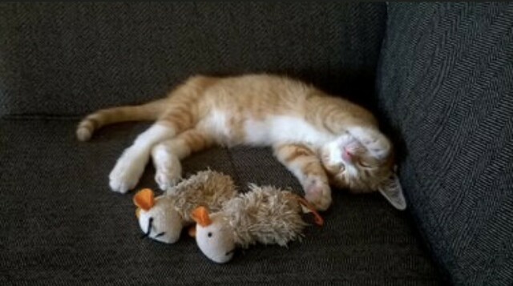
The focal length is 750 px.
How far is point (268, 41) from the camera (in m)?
1.022
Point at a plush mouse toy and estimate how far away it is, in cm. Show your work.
Position in the image: (250, 221)
Opposite edges: (191, 234), (313, 207)
Span in the image = √((313 − 191)² + (234 − 207)²) = 125 px
True span ≈ 13.6 cm
Depth = focal length × true span / span in the image = 750 × 13.6 / 125 = 81.6 cm
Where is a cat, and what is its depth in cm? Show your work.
Position in the image: (256, 122)
Opposite edges: (83, 119), (391, 148)
Span in the image = √((391 − 83)² + (148 − 119)²) = 309 px
True span ≈ 41.6 cm
Depth = focal length × true span / span in the image = 750 × 41.6 / 309 = 101.0 cm
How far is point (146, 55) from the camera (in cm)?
101.8
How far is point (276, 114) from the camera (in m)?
1.062
